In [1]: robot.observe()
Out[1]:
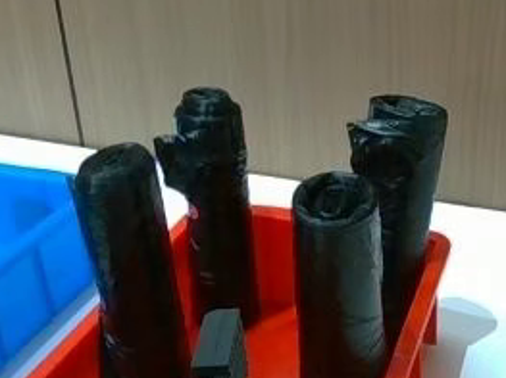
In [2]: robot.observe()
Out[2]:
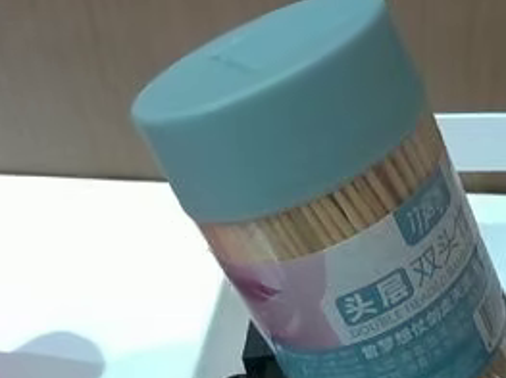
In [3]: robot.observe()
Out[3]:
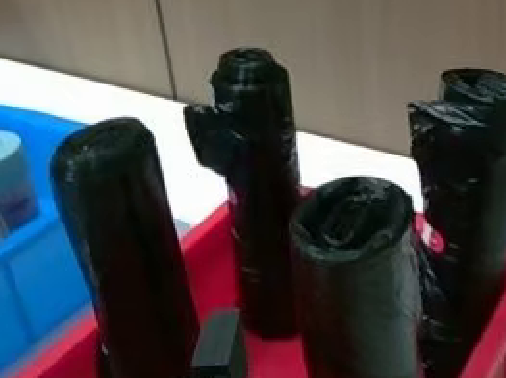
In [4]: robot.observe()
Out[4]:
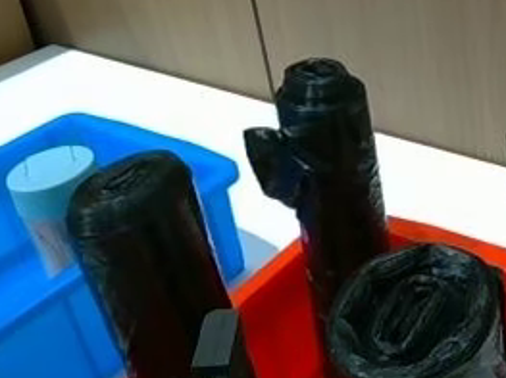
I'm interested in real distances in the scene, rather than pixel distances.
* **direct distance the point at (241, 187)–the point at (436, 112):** 15.2 centimetres
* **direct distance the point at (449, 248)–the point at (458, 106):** 34.2 centimetres
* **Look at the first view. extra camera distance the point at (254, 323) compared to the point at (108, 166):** 14.7 centimetres
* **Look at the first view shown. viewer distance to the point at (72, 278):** 56.0 centimetres
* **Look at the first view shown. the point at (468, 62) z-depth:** 57.0 centimetres
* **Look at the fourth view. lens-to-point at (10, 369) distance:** 37.9 centimetres
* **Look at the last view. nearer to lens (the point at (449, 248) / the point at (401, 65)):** the point at (449, 248)
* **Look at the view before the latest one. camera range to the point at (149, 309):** 32.9 centimetres
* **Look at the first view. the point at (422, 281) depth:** 42.9 centimetres
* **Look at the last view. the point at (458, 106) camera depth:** 51.3 centimetres
